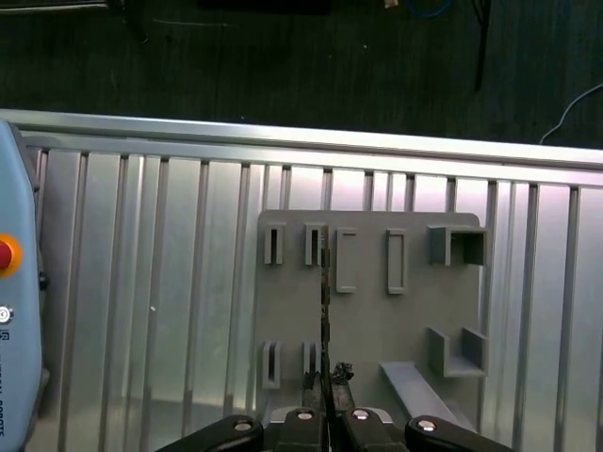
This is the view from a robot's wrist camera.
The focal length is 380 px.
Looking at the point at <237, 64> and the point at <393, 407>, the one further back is the point at <237, 64>.
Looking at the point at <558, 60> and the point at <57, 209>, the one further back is the point at <558, 60>.
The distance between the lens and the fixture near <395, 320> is 35 cm.
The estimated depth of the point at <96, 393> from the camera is 36 cm.
